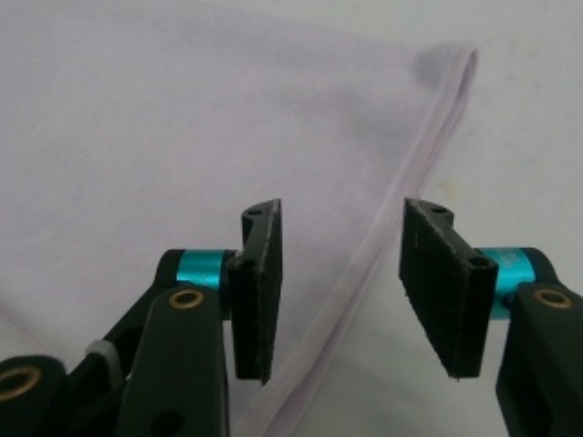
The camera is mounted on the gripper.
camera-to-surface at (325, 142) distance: 17.9 centimetres.
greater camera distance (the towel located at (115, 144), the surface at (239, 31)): The surface at (239, 31).
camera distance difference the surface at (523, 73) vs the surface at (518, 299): 11.9 centimetres.
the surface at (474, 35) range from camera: 20.7 centimetres.
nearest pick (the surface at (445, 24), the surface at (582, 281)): The surface at (582, 281).
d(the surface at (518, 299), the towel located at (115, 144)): 19.1 centimetres.
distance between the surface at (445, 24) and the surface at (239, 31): 11.9 centimetres.
